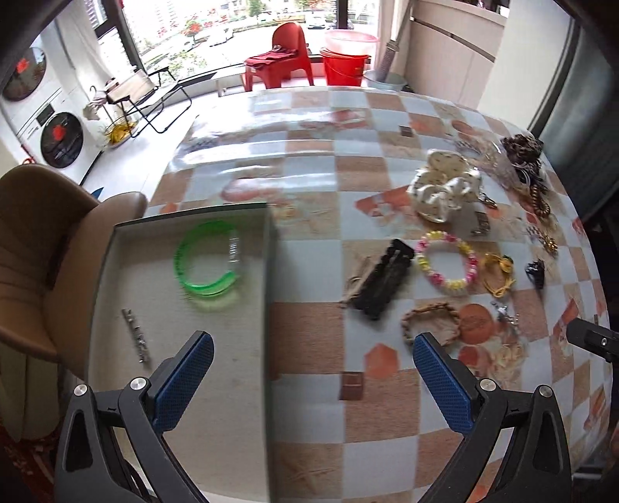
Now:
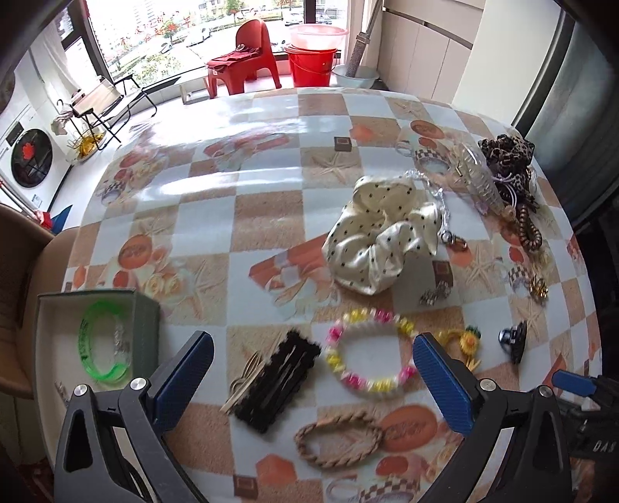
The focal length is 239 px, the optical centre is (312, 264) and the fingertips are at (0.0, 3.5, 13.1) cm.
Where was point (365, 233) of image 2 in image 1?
[434, 184]
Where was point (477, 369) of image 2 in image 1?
[514, 287]
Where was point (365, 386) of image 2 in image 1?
[445, 283]
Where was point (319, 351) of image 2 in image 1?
[413, 255]
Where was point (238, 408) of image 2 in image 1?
[357, 298]
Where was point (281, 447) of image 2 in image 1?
[388, 334]
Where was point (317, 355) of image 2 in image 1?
[412, 258]
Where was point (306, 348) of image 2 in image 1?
[405, 251]
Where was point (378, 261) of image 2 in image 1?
[445, 200]
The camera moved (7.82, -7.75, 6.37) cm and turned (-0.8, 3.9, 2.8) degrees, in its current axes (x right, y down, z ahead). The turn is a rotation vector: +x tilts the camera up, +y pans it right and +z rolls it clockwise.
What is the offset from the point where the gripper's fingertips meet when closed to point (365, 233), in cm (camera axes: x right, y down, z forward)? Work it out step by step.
Same point in image 1: (434, 184)
Lens distortion: too large to triangulate
Depth by eye ≈ 17.8 cm
Right of the camera ≈ 4.1 cm
Down from the camera ≈ -2.4 cm
Offset = (right, down, depth) - fingertips = (4.1, -2.4, 17.8) - (0.0, 3.5, 13.1) = (4.1, -5.9, 4.7) cm
If I closed now, would that point be between the fingertips? no
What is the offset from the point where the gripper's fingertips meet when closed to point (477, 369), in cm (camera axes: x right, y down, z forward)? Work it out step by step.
Same point in image 1: (514, 287)
Lens distortion: too large to triangulate
Depth by eye ≈ 15.4 cm
Right of the camera ≈ 14.3 cm
Down from the camera ≈ 9.0 cm
Offset = (right, down, depth) - fingertips = (14.3, 9.0, 15.4) - (0.0, 3.5, 13.1) = (14.3, 5.5, 2.3) cm
If I closed now, would that point be between the fingertips? no
